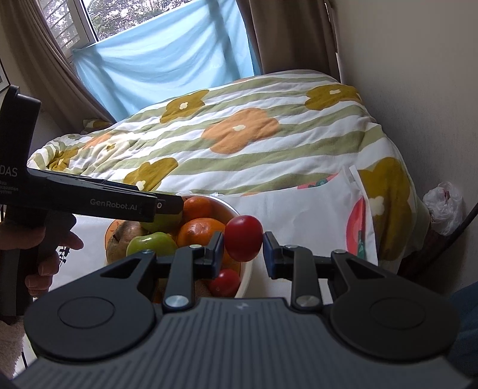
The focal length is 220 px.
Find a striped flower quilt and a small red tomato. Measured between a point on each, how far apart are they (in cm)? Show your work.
Striped flower quilt: pixel (239, 134), depth: about 78.2 cm
Small red tomato: pixel (224, 282), depth: about 19.6 cm
Difference in the image plane: about 26.7 cm
Depth difference = 78.2 - 19.6 = 58.6 cm
Total distance = sqrt(difference in the image plane^2 + depth difference^2) = sqrt(26.7^2 + 58.6^2) = 64.4 cm
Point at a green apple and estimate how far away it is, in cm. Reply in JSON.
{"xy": [151, 244], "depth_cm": 19.0}
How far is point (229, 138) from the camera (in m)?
0.78
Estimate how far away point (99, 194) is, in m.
0.13
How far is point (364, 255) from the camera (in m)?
0.17
